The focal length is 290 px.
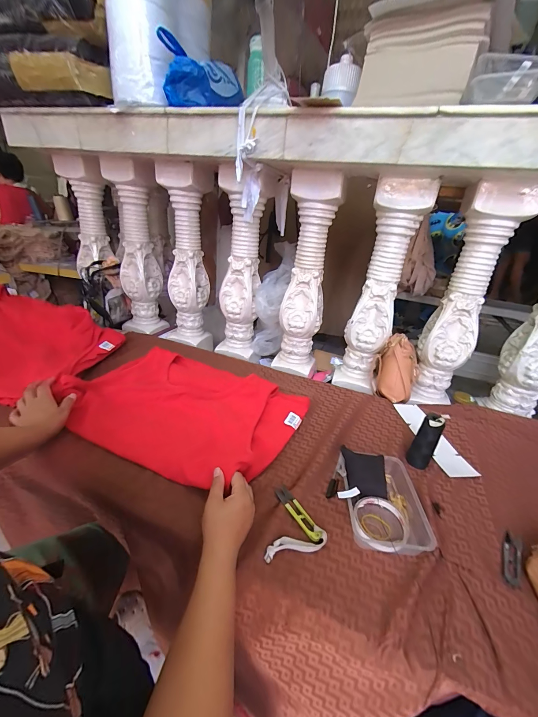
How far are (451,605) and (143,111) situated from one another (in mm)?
1082

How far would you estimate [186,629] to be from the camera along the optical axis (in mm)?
299

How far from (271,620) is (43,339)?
0.783 meters

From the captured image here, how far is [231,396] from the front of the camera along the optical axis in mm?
691

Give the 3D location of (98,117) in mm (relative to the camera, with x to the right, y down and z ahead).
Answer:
(-410, -578, 699)

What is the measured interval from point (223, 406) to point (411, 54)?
0.771 m

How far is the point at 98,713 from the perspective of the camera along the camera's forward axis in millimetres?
261

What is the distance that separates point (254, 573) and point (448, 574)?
10.77 inches

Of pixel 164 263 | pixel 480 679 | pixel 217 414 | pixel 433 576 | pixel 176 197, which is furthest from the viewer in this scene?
pixel 164 263

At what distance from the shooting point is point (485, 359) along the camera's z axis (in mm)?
1024

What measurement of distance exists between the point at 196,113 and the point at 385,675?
1011 mm

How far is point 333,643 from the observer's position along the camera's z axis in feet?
1.146

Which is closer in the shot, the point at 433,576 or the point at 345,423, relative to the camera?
the point at 433,576

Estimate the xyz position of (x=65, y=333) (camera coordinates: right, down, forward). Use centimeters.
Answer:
(-55.1, -6.9, 78.9)

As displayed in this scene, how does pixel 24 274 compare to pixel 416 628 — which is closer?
pixel 416 628

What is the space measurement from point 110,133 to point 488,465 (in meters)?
1.144

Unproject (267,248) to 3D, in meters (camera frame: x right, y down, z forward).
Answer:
(-0.009, -0.492, 1.300)

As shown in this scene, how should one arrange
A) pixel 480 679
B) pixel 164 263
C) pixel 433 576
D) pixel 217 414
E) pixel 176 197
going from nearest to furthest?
pixel 480 679
pixel 433 576
pixel 217 414
pixel 176 197
pixel 164 263

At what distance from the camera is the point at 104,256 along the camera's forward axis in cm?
104.9

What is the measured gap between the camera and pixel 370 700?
35.1 cm

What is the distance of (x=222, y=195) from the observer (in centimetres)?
125.1

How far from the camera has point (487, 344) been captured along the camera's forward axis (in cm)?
99.9

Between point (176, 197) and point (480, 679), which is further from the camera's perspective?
point (176, 197)
